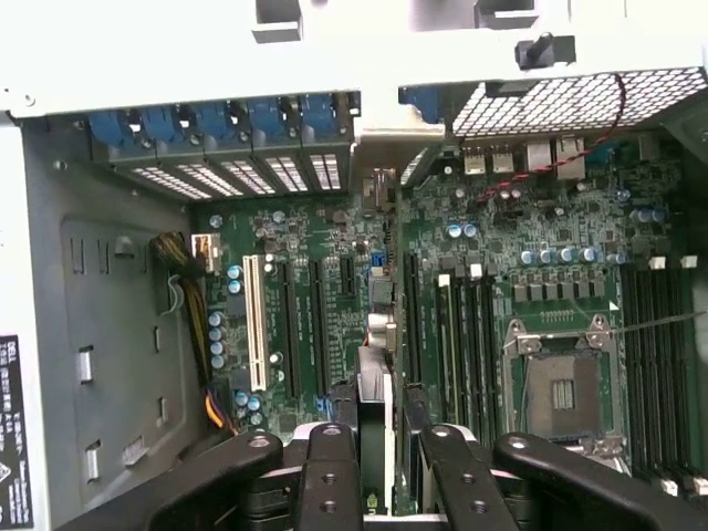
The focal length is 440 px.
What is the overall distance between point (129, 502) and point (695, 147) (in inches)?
11.76

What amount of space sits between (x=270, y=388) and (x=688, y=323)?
0.281 metres

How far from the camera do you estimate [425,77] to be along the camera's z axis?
13.8cm

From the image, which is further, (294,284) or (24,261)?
(294,284)

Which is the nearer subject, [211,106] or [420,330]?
[211,106]

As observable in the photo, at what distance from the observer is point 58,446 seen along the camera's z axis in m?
0.151

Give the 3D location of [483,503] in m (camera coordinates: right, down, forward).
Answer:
(0.023, 0.041, 0.077)

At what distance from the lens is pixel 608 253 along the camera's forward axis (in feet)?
0.942

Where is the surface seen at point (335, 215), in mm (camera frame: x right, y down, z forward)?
(-11, -37, 287)

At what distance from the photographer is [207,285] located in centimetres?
28.8

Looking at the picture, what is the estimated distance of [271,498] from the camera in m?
0.095

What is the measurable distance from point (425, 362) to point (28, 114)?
0.240 m

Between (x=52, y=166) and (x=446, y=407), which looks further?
(x=446, y=407)

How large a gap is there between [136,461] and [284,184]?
16.0cm

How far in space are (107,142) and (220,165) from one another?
0.046 metres

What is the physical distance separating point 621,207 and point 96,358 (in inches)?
12.39

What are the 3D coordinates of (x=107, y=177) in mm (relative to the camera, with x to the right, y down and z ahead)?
(-109, -42, 193)

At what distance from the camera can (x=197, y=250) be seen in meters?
0.259

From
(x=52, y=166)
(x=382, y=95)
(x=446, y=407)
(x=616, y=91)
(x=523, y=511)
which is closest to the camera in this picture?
(x=523, y=511)

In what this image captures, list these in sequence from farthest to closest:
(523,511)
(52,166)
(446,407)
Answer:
(446,407)
(52,166)
(523,511)

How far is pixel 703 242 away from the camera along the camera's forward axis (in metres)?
0.276

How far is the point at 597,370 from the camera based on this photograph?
28.5 centimetres

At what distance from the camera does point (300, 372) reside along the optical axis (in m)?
0.286
